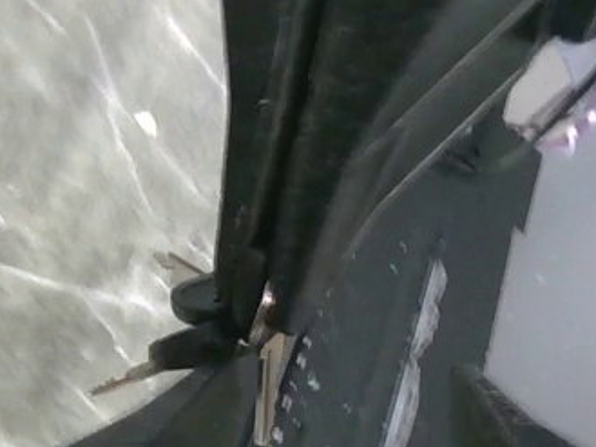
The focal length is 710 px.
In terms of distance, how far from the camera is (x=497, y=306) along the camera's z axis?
1.388ft

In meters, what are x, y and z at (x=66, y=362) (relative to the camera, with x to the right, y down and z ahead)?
(-0.095, 0.058, 0.298)

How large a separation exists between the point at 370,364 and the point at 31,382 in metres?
0.16

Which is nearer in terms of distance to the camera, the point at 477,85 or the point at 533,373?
the point at 477,85

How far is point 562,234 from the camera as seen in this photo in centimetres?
47.2

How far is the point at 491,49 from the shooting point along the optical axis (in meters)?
0.14

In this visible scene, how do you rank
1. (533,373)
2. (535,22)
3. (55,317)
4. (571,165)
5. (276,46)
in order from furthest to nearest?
1. (571,165)
2. (533,373)
3. (55,317)
4. (535,22)
5. (276,46)

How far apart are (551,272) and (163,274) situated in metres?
0.26

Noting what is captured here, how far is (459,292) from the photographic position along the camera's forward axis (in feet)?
1.34

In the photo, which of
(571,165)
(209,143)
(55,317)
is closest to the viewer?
(55,317)

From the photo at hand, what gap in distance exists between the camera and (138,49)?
0.35m

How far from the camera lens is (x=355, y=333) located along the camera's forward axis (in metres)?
0.37

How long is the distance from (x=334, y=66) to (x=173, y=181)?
24.8 cm

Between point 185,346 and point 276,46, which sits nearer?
point 276,46

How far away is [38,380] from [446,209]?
0.24 meters

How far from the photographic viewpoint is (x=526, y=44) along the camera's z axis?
0.461 ft

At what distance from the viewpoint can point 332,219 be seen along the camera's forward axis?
122 millimetres

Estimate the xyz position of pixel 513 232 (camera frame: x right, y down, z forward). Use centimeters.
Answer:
(13.9, 0.6, 44.6)

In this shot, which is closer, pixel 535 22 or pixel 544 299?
pixel 535 22

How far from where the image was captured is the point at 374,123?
0.11 metres

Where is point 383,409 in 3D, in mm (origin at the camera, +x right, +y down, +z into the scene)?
(45, 98, 362)

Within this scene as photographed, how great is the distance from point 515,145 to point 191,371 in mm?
372

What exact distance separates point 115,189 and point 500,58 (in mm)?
225
